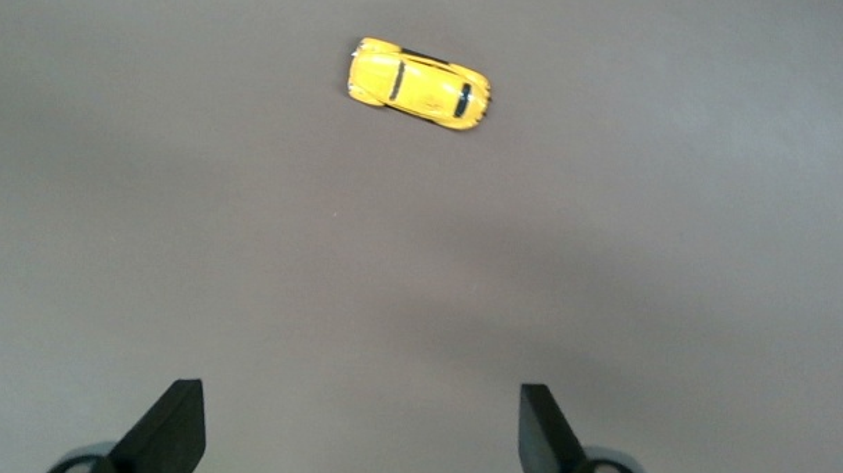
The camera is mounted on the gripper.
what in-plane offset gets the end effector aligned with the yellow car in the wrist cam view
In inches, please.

To line the gripper up with the yellow car, it should move 1.8 inches right and 4.3 inches up.

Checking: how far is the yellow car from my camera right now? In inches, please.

The yellow car is at a depth of 15.1 inches.

